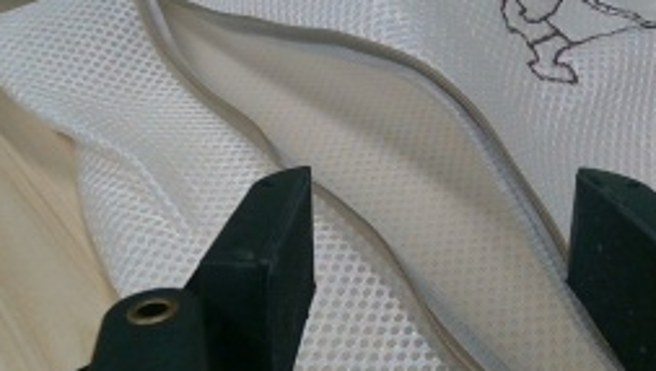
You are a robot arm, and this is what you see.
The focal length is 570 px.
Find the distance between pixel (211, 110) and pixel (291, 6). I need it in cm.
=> 5.8 cm
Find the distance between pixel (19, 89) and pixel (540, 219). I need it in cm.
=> 21.0 cm
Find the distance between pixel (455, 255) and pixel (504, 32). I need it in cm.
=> 8.9 cm
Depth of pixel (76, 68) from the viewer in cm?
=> 24.8 cm
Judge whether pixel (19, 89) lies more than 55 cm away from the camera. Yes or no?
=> No
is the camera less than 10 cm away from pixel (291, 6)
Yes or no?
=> No
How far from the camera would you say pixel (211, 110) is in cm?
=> 24.3 cm
